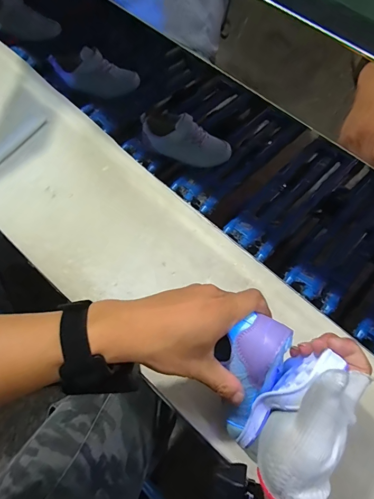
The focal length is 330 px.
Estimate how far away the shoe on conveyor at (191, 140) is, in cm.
63.9
